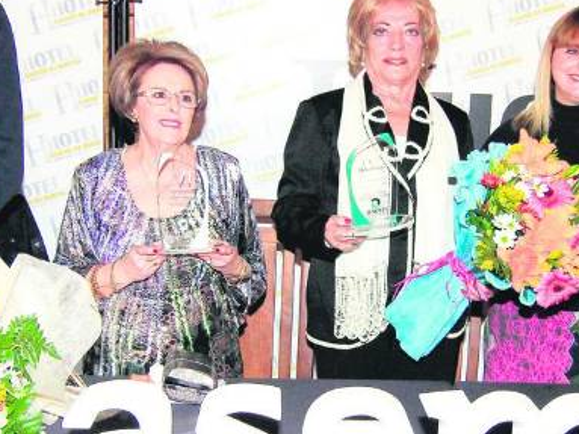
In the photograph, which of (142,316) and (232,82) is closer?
(142,316)

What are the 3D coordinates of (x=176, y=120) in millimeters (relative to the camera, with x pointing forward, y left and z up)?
(2470, 316, 270)

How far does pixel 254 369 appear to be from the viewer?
3468 mm

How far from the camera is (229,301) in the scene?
2.52m

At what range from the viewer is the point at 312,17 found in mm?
3466

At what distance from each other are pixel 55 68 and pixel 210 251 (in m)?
1.47

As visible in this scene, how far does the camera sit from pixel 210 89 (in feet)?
11.4

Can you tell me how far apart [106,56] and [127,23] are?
151mm

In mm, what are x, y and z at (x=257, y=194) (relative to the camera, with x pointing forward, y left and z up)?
(3543, 127, 91)

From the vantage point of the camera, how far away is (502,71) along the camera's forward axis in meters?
3.51

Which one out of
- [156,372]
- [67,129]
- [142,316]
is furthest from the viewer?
[67,129]

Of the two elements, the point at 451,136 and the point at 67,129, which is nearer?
the point at 451,136

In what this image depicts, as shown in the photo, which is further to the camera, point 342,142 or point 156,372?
point 342,142

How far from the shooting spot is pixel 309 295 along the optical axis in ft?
8.74

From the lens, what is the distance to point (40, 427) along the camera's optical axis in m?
1.56

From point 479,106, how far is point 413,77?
0.97 meters

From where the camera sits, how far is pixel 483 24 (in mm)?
3485

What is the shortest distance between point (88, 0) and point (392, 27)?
1377 mm

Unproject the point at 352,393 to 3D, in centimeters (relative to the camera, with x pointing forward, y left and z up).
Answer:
(153, -11, -31)

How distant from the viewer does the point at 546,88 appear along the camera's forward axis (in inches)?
102

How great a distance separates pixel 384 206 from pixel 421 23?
0.54 m

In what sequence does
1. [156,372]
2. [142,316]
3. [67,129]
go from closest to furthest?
[156,372] < [142,316] < [67,129]

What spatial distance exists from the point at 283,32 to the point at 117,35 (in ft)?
2.10
